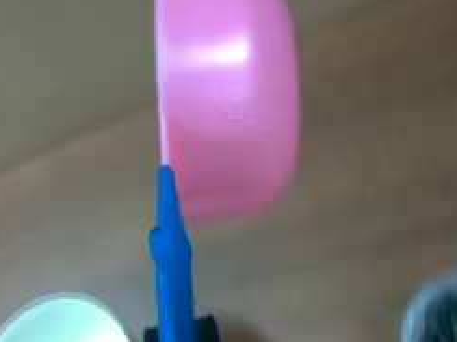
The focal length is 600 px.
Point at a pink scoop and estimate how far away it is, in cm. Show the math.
Position in the image: (221, 23)
Endpoints: (158, 87), (298, 87)
Span in pixels = 298 - 158 = 140 px
Real span: about 3.3 cm
Distance from the camera = focal length * real span / span in pixels = 600 * 3.3 / 140 = 14.1 cm
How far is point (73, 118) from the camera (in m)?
0.676
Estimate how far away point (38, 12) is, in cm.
54.5
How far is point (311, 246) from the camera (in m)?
0.493
